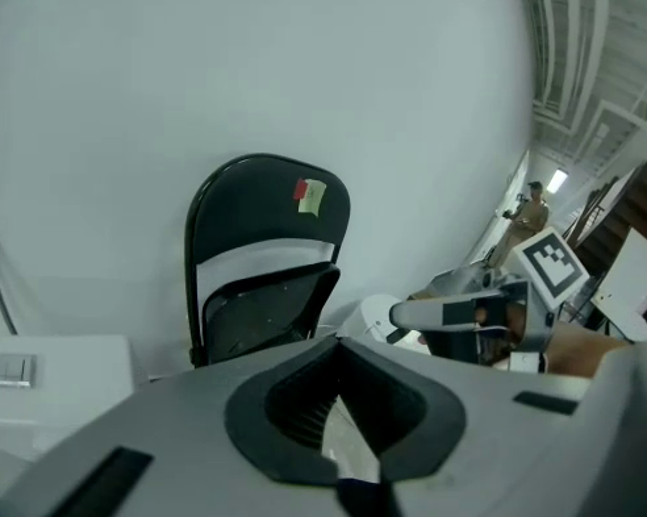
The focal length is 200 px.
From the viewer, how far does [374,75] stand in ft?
1.247

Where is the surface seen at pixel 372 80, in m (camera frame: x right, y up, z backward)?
(0.123, 0.460, -0.389)

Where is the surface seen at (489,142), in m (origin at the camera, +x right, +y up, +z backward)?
(1.134, 0.773, -0.957)

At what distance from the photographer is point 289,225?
454 mm

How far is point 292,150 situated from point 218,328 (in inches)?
18.11

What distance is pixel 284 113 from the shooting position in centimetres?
35.7

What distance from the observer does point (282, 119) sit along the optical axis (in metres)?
0.362

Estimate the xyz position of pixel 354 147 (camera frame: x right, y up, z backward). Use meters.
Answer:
(0.085, 0.311, -0.502)

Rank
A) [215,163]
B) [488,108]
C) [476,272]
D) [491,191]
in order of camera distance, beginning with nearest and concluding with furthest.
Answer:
[215,163], [488,108], [491,191], [476,272]

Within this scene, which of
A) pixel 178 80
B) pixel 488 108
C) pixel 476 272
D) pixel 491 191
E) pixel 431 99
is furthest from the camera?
pixel 476 272

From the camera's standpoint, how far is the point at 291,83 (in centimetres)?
31.9

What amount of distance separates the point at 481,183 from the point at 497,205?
1439 mm

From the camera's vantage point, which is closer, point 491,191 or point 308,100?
point 308,100

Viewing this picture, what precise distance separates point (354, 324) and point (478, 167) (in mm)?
1313

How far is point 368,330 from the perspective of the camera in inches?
30.10

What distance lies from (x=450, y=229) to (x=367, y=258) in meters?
0.957

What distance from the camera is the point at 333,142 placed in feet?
1.513

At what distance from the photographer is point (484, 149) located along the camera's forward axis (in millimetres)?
958

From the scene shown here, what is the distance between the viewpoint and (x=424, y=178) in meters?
0.775

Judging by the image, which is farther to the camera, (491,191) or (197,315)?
(491,191)

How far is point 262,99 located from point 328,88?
0.517 feet

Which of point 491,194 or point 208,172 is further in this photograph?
point 491,194

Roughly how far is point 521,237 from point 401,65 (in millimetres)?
3832
